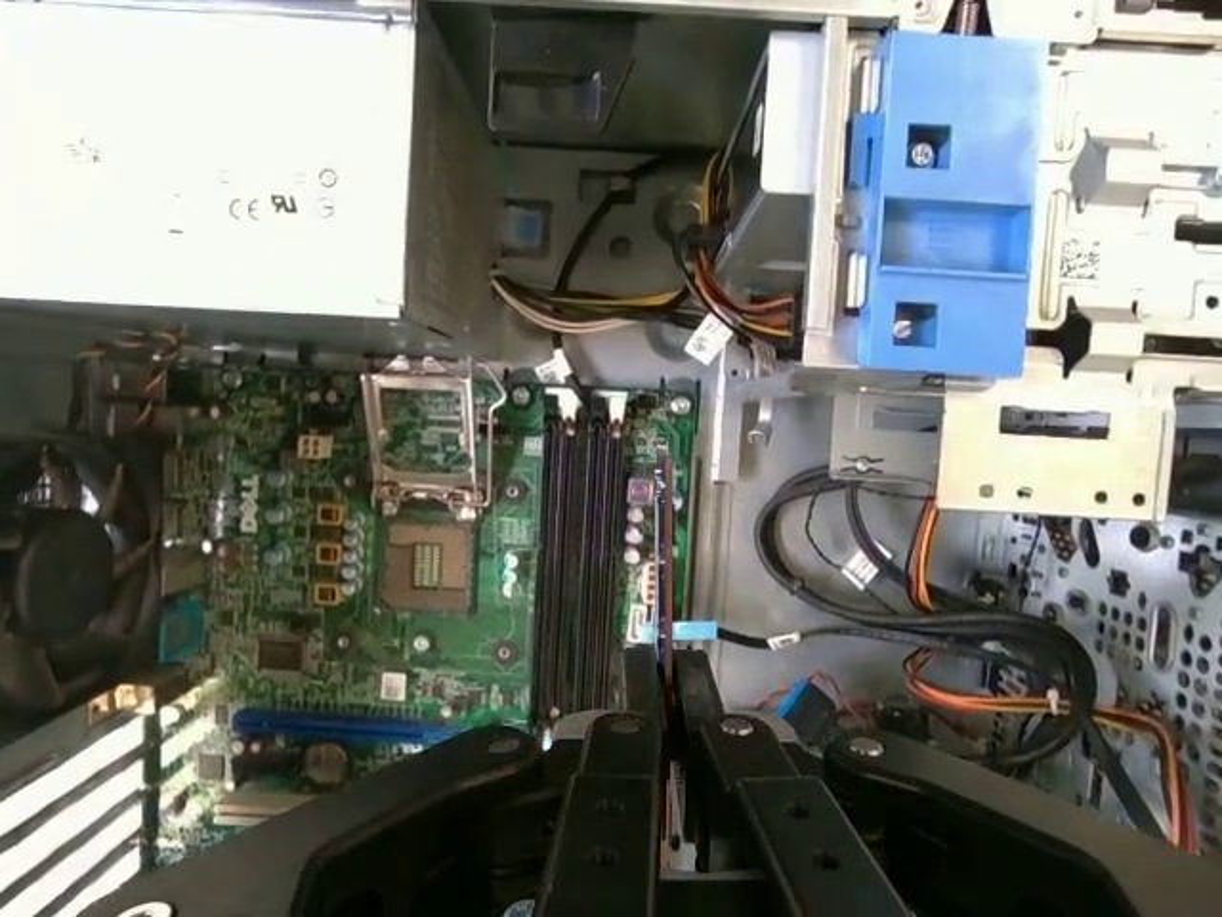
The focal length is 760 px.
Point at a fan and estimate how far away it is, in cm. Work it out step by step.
Pixel: (79, 583)
Edges: (78, 440), (78, 700)
Apparent size = 700 - 440 = 260 px
Real size ≈ 8.9 cm
Depth = focal length * real size / apparent size = 760 * 8.9 / 260 = 26.0 cm
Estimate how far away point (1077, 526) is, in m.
0.303
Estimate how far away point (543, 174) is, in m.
0.346
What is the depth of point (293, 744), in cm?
35.2
